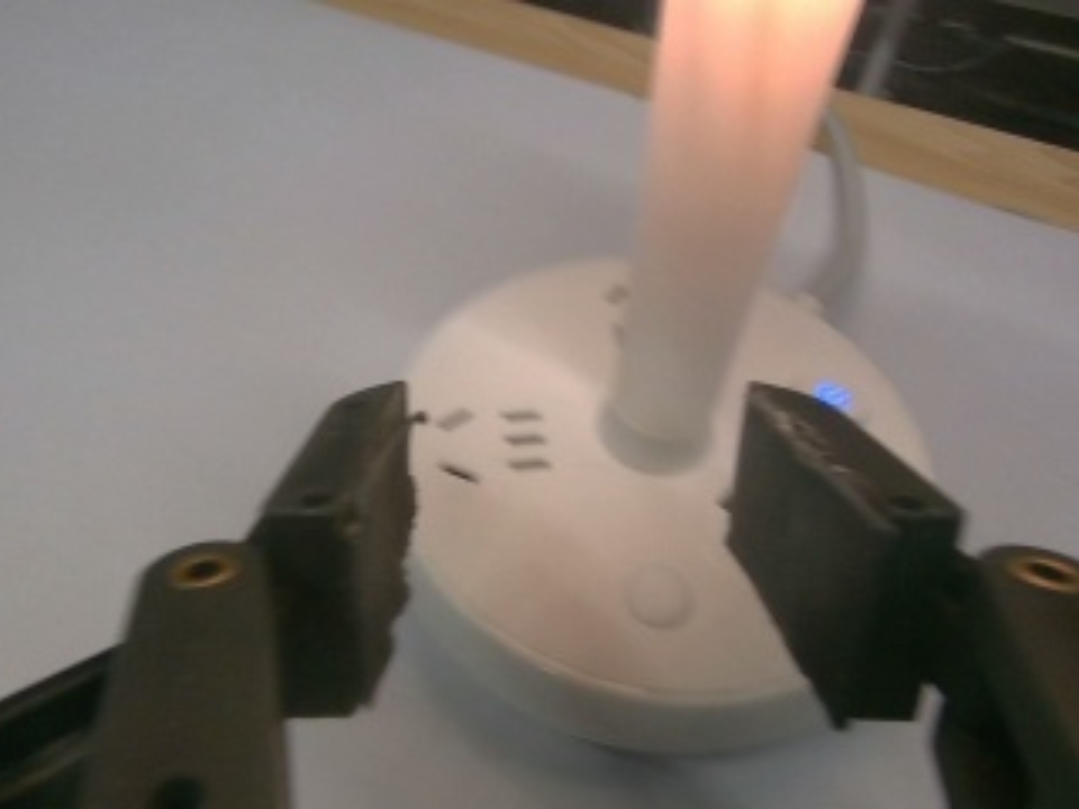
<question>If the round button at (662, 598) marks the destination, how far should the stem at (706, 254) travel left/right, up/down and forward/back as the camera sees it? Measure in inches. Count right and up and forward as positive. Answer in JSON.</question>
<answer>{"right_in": -0.1, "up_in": -2.3, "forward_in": 0.9}</answer>
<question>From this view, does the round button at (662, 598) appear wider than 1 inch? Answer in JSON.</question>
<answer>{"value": false}</answer>
